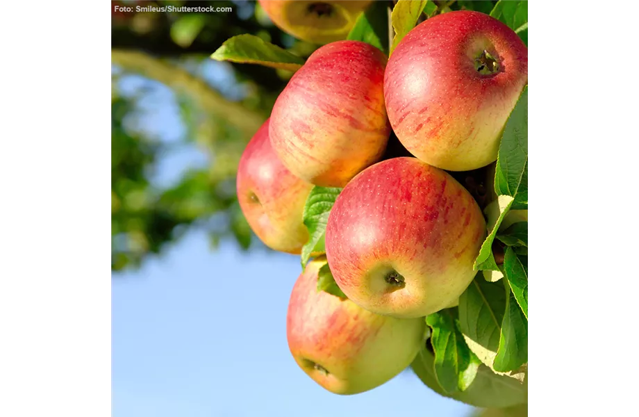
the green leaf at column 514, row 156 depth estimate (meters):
0.507
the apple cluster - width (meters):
0.127
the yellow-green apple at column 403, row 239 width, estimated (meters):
0.079
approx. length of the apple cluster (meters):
0.198
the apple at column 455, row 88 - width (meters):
0.077
